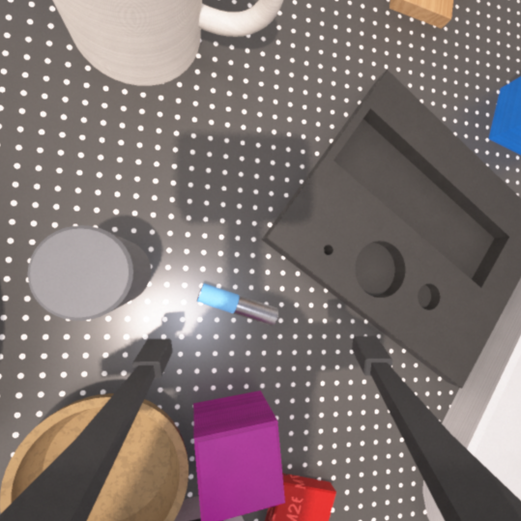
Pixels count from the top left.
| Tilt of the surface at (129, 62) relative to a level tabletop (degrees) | 90 degrees |
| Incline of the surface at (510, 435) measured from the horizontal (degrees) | 0 degrees |
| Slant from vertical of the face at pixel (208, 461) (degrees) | 90 degrees |
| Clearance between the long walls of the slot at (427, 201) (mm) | 42 mm |
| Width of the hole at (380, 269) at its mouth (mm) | 34 mm |
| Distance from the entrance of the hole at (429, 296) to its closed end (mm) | 7 mm |
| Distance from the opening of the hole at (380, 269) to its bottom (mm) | 10 mm |
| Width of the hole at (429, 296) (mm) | 16 mm |
